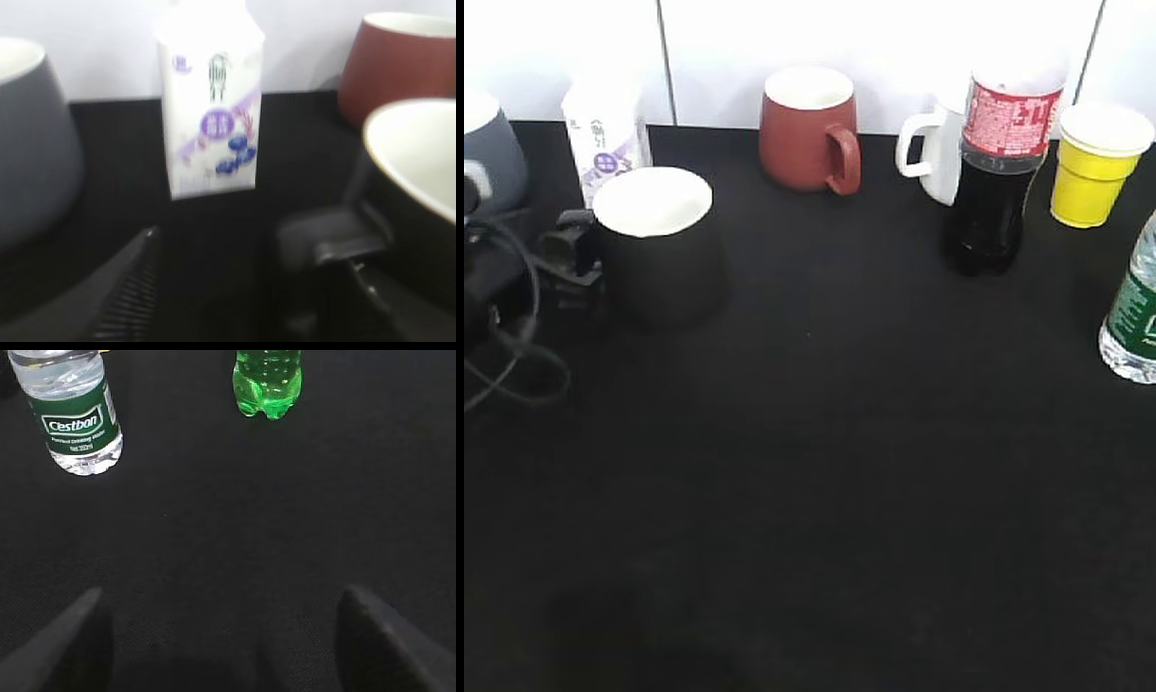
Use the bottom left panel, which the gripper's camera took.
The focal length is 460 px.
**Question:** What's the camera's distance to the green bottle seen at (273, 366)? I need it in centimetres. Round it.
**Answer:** 36

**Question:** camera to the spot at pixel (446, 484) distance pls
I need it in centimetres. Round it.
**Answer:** 34

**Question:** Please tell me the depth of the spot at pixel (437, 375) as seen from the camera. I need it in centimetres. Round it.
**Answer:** 43

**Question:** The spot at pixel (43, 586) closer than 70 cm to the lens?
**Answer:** yes

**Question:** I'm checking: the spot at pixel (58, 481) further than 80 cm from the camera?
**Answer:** no

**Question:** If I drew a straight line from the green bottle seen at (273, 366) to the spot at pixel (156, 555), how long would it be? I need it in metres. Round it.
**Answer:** 0.17

